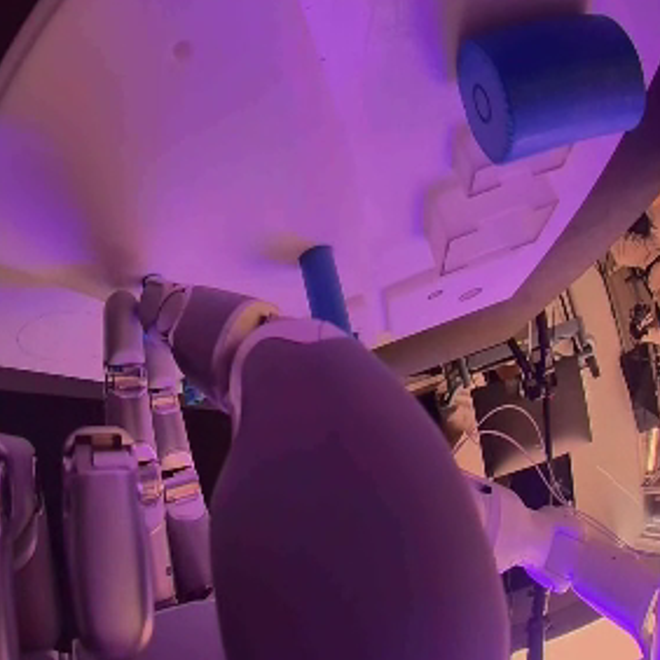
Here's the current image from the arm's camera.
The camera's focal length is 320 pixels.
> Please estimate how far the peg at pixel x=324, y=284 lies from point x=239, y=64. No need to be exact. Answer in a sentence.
Taking depth into account, the peg at pixel x=324, y=284 and point x=239, y=64 are 3 inches apart.
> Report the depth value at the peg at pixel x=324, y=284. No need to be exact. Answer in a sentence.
The peg at pixel x=324, y=284 lies at roughly 6 inches from the camera.
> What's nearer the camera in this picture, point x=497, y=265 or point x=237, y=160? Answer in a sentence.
When point x=497, y=265 and point x=237, y=160 are compared by distance to the camera, the closer is point x=237, y=160.
